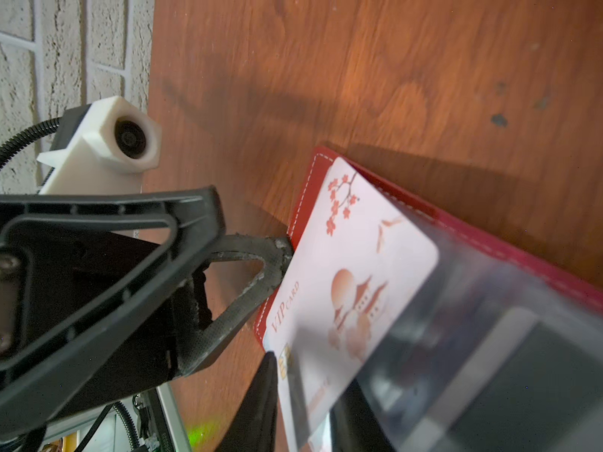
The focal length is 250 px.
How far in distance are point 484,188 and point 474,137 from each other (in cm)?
1.4

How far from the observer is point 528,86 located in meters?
0.061

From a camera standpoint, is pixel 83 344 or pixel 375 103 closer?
pixel 83 344

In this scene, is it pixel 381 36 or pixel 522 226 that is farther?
pixel 381 36

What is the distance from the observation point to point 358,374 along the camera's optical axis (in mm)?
76

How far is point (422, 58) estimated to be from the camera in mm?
78

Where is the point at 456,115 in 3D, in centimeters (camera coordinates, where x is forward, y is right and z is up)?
(7.2, 4.5, 3.0)

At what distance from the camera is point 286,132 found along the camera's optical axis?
12.9 cm

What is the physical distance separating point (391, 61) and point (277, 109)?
0.065m

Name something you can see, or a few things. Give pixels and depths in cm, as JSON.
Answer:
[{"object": "red cover", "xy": [304, 196], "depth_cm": 12.0}, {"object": "white credit card", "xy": [355, 250], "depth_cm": 7.8}]

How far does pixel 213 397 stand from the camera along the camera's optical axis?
201 mm

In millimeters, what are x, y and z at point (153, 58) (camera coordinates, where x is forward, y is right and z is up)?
(308, -181, 192)

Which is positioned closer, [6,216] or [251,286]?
[6,216]

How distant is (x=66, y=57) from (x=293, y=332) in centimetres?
45.3

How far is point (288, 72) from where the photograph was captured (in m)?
0.126

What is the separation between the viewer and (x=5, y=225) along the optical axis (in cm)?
7.9

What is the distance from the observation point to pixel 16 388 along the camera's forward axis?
0.205 ft

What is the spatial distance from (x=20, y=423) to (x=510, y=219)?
137mm
